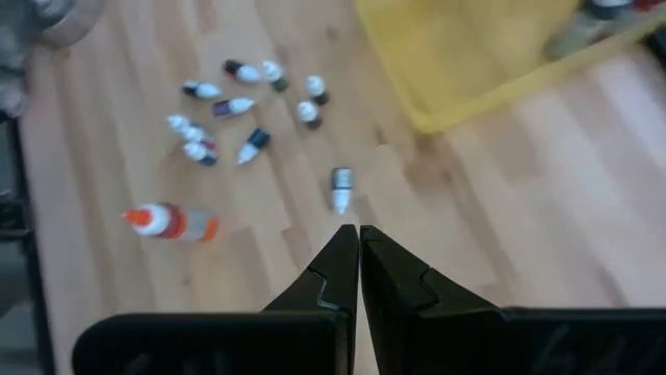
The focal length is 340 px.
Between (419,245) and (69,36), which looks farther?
(69,36)

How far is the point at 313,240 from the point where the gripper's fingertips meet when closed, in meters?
0.259

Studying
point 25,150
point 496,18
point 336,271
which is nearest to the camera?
point 336,271

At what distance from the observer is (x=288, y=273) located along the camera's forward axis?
1.184 feet

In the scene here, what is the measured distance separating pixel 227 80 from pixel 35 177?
11.52 inches

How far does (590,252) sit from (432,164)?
0.544ft

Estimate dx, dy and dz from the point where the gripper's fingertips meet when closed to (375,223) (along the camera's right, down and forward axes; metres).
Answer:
(0.036, 0.021, 0.245)

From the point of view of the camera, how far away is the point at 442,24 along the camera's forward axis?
386 mm

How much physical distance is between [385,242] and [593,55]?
1.212 ft

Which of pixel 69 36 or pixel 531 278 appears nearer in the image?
pixel 531 278

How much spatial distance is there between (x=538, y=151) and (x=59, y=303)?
0.568 metres

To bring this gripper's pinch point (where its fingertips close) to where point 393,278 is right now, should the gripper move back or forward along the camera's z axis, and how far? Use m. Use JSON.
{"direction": "back", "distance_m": 0.036}

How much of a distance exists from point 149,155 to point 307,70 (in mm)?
224

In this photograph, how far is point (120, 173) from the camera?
1.398 feet

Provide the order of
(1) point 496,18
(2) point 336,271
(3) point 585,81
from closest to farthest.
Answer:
(2) point 336,271 < (3) point 585,81 < (1) point 496,18

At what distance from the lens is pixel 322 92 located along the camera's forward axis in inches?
14.50

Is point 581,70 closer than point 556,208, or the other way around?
point 556,208

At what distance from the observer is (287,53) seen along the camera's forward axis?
16.38 inches

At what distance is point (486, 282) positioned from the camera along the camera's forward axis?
1.062 feet

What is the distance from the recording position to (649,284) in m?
0.299

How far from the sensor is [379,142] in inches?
14.64

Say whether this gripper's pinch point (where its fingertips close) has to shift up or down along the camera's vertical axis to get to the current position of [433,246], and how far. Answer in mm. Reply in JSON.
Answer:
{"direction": "down", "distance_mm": 42}

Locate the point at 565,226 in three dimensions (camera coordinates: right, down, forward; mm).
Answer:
(225, 39, 321)

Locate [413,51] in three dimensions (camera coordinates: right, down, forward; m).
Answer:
(0.095, -0.153, 0.386)

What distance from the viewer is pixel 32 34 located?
0.469 metres

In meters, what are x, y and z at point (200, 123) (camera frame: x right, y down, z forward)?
(-0.161, -0.077, 0.419)

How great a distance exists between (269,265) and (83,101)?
1.154 feet
